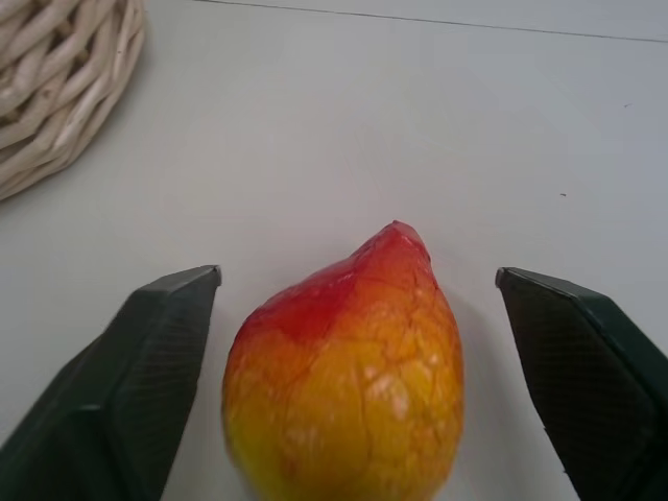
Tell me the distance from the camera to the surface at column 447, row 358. The depth is 73 mm.
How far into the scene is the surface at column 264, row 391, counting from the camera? Its depth is about 65 mm.
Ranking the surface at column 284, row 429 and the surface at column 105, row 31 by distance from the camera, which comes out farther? It's the surface at column 105, row 31.
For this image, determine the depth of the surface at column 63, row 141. Somewhere near 137 mm.
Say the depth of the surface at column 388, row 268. Approximately 80 mm.
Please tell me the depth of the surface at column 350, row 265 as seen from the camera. The surface at column 350, row 265 sits about 84 mm away.
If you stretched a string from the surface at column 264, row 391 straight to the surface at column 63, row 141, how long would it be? Just about 122 mm.
